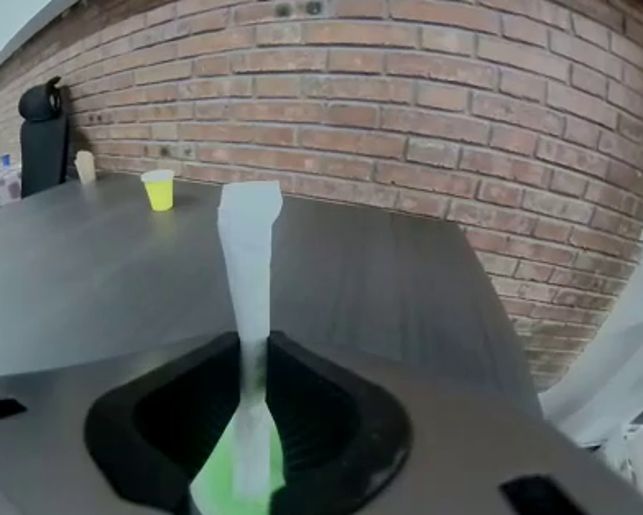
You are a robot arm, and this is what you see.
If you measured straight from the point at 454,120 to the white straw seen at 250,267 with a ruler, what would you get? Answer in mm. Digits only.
540
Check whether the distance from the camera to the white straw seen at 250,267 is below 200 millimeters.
Yes
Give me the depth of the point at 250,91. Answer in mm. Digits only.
474
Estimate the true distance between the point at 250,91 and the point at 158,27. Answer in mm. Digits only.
353
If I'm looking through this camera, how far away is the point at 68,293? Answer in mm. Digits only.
227
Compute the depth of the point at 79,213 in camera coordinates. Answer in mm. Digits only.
393
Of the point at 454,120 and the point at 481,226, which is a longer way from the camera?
point at 481,226
